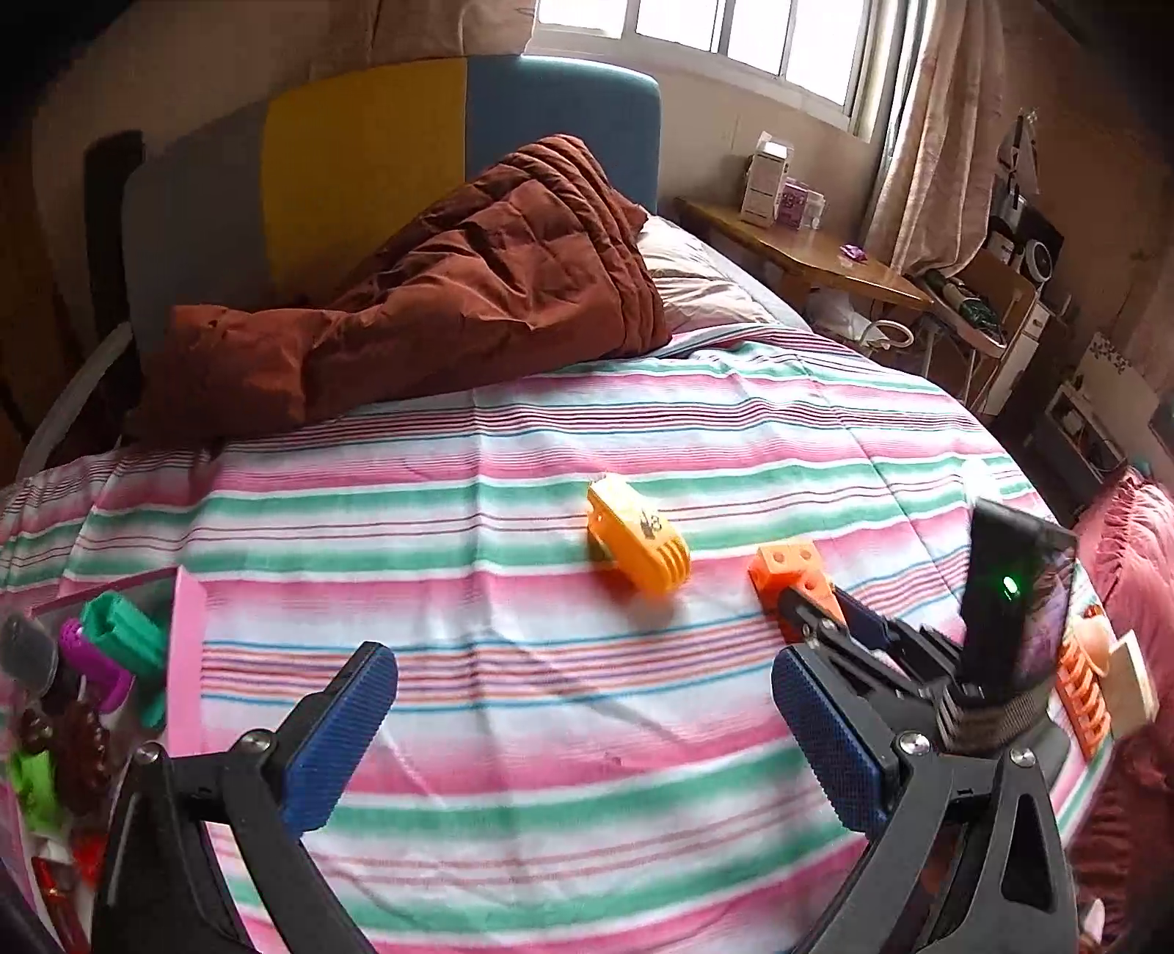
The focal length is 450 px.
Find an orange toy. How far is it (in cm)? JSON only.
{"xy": [642, 541], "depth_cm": 22.5}
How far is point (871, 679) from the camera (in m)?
0.14
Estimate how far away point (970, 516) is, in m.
0.30
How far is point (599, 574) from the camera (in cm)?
24.2
